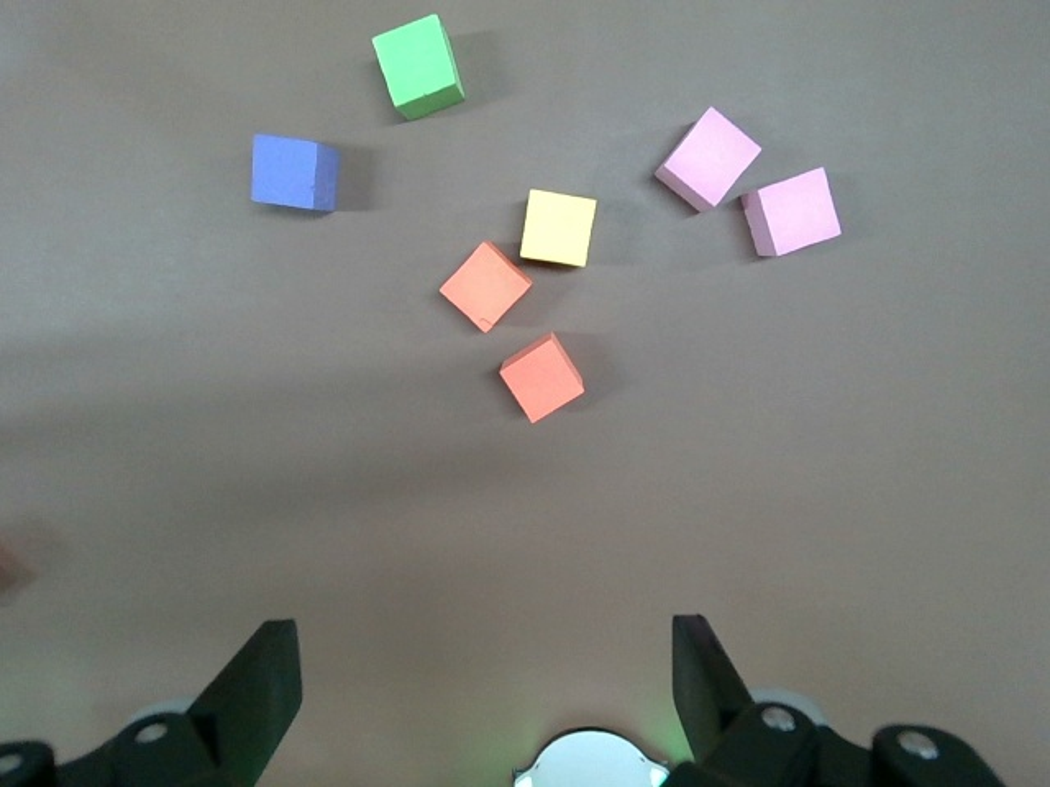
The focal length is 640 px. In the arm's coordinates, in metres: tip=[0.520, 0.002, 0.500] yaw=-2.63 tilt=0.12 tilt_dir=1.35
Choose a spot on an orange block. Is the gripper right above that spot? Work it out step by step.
Orange block: at (542, 376)
Where the gripper would land: (550, 363)
Offset right in the picture ~ -0.007 m
Offset up in the picture ~ -0.012 m
Picture right, in the arm's axes = (cos(yaw), sin(yaw)) = (cos(-2.63), sin(-2.63)) = (-0.872, -0.490)
Picture up, in the arm's axes = (-sin(yaw), cos(yaw)) = (0.490, -0.872)
Move = offset right * picture right + offset up * picture up = -0.007 * (-0.872, -0.490) + (-0.012) * (0.490, -0.872) = (0.000, 0.014) m
Goal = tip + move = (0.520, 0.002) + (0.000, 0.014) = (0.520, 0.016) m
Distance to move = sqrt(0.000**2 + 0.014**2) = 0.014 m
Lined up (within 0.02 m)? 0.014 < 0.02, so yes
